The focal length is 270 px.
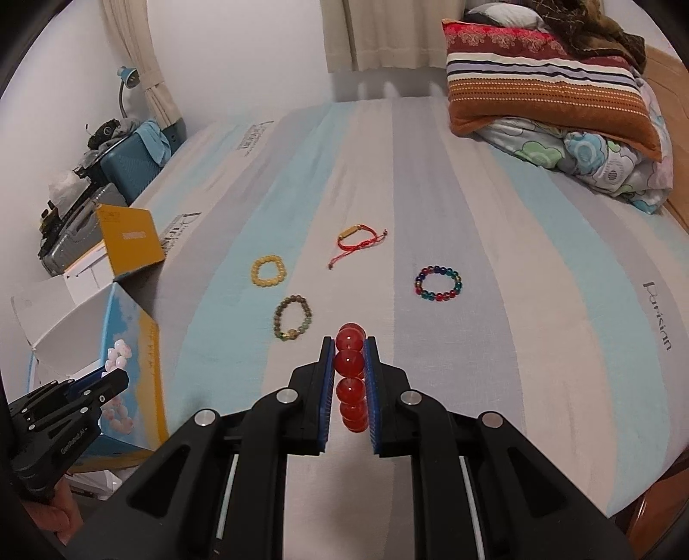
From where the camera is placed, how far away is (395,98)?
0.902m

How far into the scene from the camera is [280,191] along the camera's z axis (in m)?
0.578

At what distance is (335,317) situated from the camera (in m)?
0.334

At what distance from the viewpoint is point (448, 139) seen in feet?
2.204

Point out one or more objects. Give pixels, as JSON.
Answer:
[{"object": "red bracelet", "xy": [351, 384]}]

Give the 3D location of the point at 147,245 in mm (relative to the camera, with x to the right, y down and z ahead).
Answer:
(-401, -69, 404)

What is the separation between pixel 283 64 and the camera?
0.829 m

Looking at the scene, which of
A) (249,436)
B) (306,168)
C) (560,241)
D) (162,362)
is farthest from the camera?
(306,168)

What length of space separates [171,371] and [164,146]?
47.53 inches

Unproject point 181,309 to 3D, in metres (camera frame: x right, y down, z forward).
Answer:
(-0.284, 0.048, 0.376)

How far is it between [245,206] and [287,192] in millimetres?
105

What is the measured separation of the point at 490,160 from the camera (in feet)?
1.936

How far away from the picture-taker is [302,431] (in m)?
0.064

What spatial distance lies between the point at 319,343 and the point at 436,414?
10.16 inches

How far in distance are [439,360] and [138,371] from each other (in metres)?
0.386

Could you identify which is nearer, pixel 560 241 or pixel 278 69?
pixel 560 241

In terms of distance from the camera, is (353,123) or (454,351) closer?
(454,351)

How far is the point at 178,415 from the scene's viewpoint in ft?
0.862
